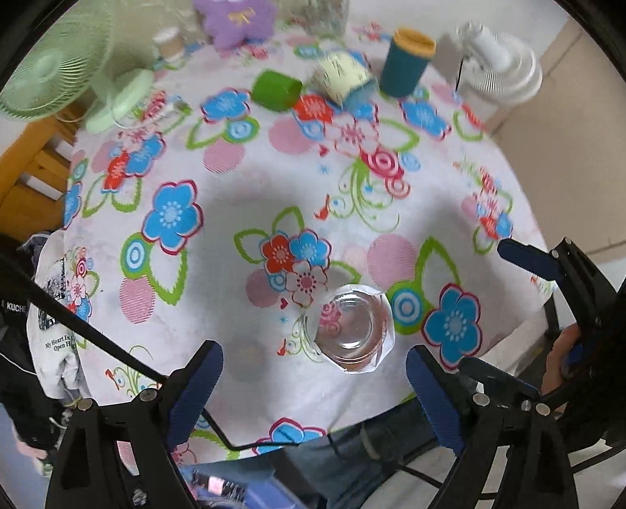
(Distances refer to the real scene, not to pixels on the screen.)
Distance (the point at <471, 276>, the point at <333, 223>): 173 mm
measured distance the point at <291, 304> to the point at <417, 257>: 141 mm
d(the point at <485, 102>, the point at <271, 91>): 703 mm
